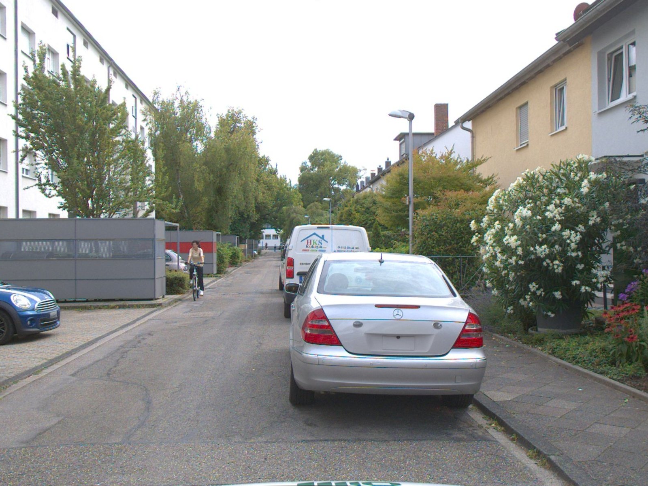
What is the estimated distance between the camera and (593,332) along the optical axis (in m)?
9.89

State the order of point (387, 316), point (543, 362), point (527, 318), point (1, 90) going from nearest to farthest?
1. point (387, 316)
2. point (543, 362)
3. point (527, 318)
4. point (1, 90)

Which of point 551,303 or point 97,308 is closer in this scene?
point 551,303

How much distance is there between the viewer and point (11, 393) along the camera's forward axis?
7153mm

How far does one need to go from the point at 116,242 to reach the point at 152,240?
1.01 m

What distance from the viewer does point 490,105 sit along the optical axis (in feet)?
71.7

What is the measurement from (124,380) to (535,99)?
48.2ft

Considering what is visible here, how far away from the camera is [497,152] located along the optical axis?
71.6 feet

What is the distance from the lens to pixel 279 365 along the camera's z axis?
8.44m

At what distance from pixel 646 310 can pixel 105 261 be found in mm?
15348

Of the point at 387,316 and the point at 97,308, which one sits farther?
the point at 97,308

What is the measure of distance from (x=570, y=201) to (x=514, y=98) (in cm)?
1200

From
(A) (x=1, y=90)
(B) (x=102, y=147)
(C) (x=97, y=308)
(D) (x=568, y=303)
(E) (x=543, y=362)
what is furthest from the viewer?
(A) (x=1, y=90)

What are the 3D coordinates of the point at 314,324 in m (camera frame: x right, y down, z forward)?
(-0.08, 0.65, 5.52)

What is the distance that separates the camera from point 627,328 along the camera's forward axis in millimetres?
7298

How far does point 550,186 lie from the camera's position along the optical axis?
33.4 feet

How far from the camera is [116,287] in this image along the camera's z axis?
1869 centimetres

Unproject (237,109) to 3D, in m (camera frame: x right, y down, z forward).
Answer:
(-8.89, -13.05, 66.85)

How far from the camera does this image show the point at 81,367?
8818mm

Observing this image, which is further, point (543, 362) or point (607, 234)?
point (607, 234)

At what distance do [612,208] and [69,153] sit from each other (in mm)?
20174

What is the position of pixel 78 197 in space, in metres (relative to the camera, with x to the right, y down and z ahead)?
(-8.69, -1.55, 23.03)

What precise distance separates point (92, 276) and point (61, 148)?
7.18m
